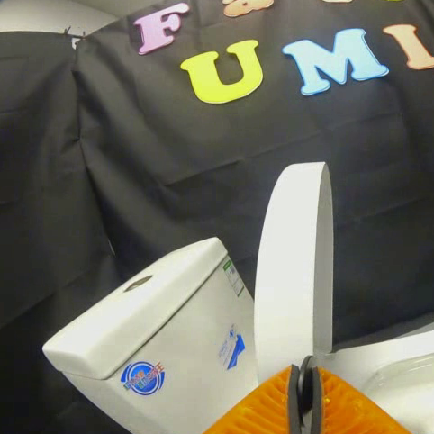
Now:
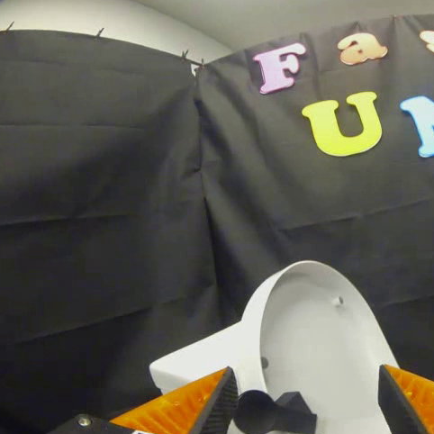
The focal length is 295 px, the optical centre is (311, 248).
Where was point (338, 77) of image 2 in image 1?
[219, 30]
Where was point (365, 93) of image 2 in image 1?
[246, 41]
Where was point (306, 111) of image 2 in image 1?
[185, 64]
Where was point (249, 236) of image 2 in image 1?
[136, 197]
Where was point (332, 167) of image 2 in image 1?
[213, 114]
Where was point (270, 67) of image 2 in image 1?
[151, 29]
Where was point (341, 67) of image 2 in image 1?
[224, 20]
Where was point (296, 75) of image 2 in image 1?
[177, 32]
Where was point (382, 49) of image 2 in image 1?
[268, 0]
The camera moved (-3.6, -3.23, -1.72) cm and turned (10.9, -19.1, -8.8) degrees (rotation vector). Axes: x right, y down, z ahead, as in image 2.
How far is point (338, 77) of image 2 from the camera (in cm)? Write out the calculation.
In image 1: (219, 30)
Lens distortion: too large to triangulate
Depth: about 118.0 cm
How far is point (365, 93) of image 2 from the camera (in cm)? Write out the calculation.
In image 1: (246, 41)
Lens distortion: too large to triangulate
Depth: about 114.4 cm
